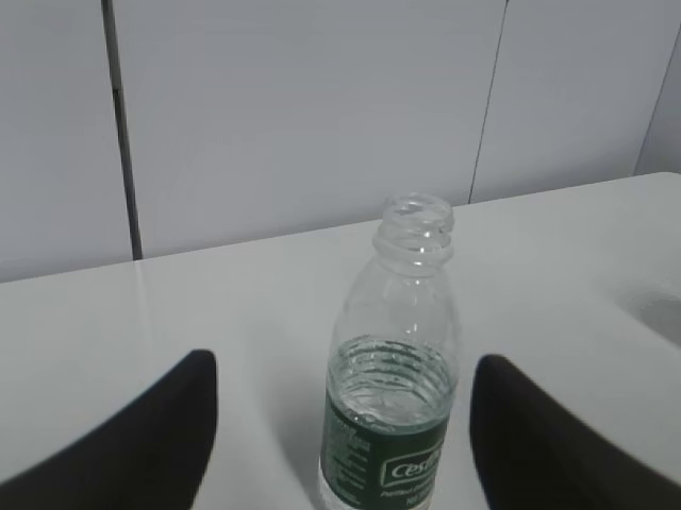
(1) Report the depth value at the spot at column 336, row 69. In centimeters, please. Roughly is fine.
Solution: Roughly 50 centimeters from the viewpoint.
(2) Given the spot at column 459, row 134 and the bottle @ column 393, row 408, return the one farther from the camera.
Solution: Looks like the spot at column 459, row 134.
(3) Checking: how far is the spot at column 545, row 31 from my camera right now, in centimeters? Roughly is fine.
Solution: The camera is 61 centimeters from the spot at column 545, row 31.
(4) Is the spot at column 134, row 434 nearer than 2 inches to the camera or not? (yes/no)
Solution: no
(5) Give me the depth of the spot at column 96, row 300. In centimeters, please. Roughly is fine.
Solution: Somewhere near 42 centimeters.
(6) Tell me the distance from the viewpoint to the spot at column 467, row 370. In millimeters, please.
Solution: Looks like 374 millimeters.
